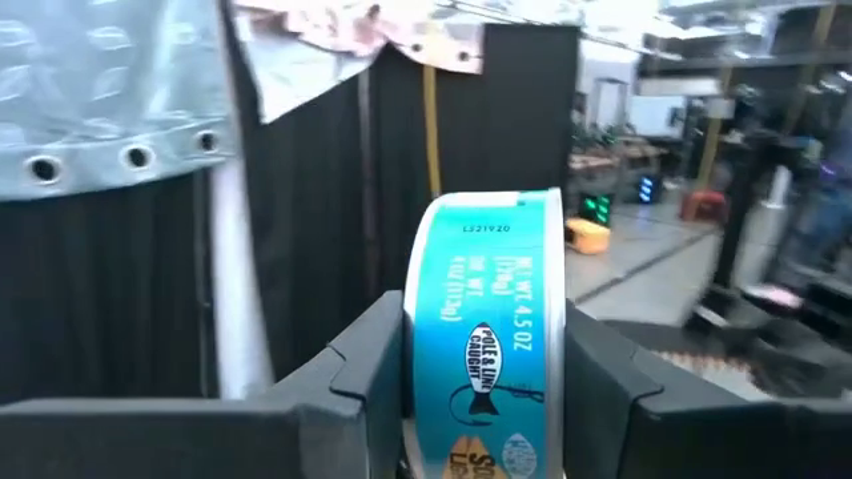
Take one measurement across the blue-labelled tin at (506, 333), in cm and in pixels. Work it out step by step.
True size ~ 3.0 cm
Edges: (410, 333), (563, 333)
Size in the image = 563 - 410 = 153 px
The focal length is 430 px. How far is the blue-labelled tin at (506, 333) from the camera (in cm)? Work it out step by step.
Depth = focal length * true size / size in the image = 430 * 3.0 / 153 = 8.4 cm
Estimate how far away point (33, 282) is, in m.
0.91
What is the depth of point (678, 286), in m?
3.26
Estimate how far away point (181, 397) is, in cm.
119.6
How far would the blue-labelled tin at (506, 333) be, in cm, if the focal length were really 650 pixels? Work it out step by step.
Depth = focal length * true size / size in the image = 650 * 3.0 / 153 = 12.7 cm
